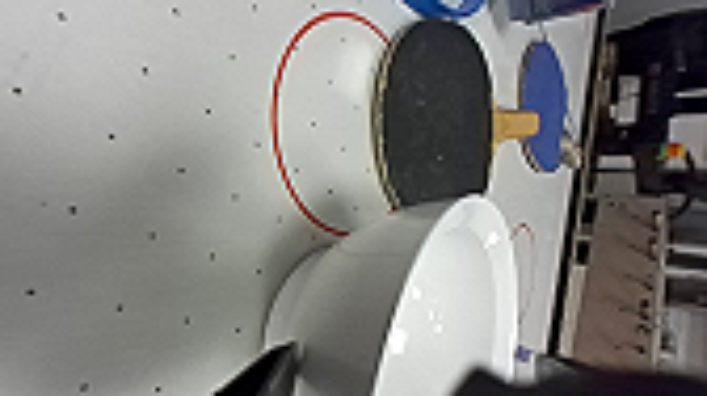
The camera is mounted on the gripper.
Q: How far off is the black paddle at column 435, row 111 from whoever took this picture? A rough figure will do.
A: Close to 10 in.
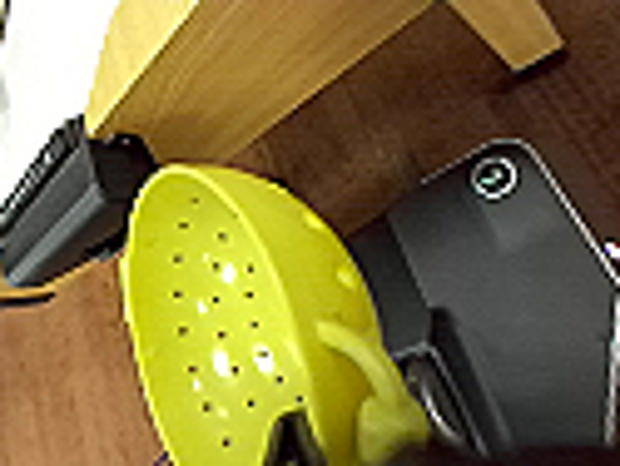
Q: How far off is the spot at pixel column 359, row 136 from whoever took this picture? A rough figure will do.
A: Close to 43 in.
